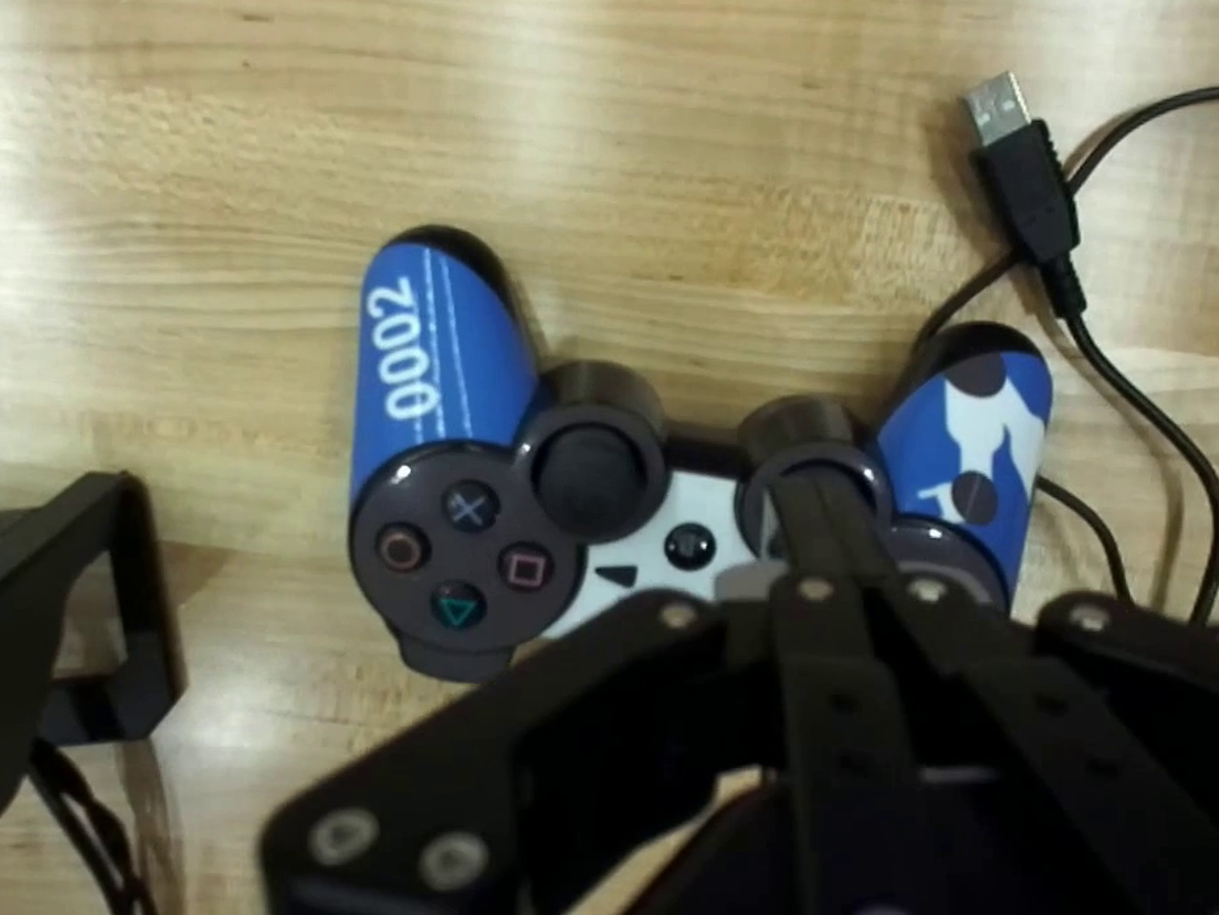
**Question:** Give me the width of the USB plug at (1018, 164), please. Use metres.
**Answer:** 0.016

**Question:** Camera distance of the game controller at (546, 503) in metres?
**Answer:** 0.186

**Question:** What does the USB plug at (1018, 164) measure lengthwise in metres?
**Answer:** 0.057

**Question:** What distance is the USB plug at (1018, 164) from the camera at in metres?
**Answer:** 0.211

